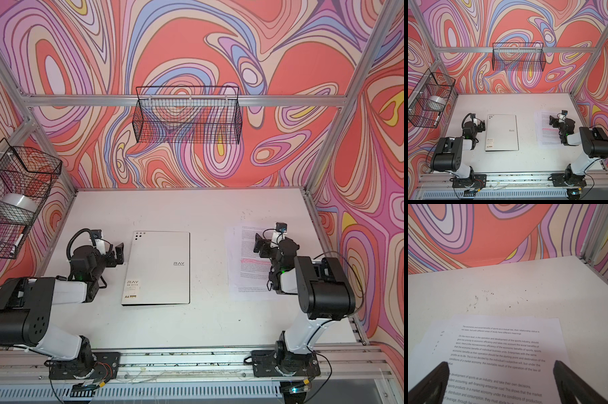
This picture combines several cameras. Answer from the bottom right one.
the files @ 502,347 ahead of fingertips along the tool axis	0.071 m
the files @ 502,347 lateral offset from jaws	Right 0.004 m
